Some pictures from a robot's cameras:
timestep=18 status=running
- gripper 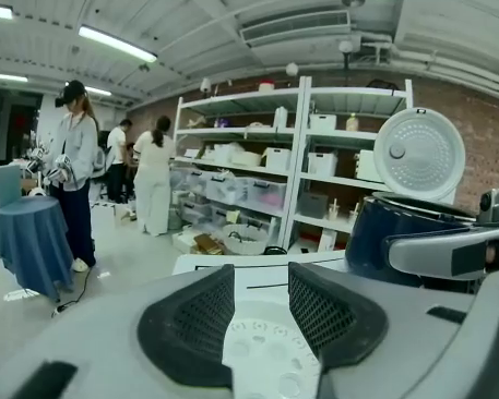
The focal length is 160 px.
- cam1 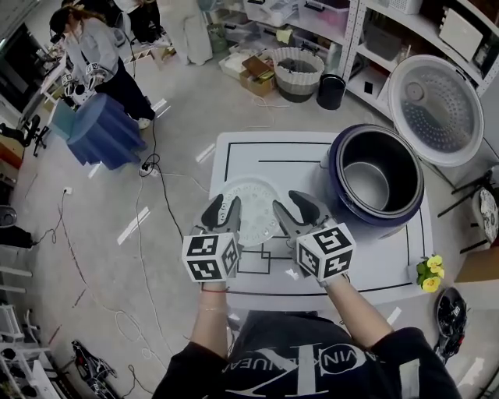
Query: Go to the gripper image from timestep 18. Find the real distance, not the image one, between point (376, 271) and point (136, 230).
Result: 2.45 m
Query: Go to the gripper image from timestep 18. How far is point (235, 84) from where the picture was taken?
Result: 2.42 m
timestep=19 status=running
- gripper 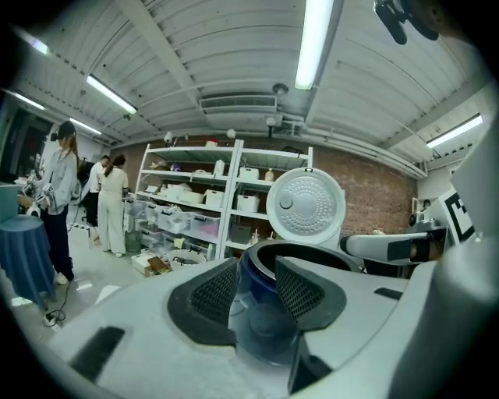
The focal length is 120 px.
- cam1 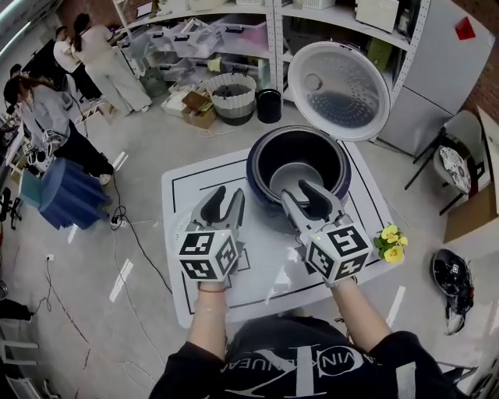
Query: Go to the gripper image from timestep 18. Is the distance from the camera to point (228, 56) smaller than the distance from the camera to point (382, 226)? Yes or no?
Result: no
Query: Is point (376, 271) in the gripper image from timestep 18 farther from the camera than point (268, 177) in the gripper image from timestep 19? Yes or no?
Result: no
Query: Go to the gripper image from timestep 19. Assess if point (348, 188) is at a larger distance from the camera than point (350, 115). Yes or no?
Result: yes
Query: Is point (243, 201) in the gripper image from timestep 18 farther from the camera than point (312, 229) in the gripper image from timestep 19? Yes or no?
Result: yes
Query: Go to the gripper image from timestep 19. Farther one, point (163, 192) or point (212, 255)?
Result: point (163, 192)
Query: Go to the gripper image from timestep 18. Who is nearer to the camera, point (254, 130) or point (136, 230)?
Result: point (254, 130)
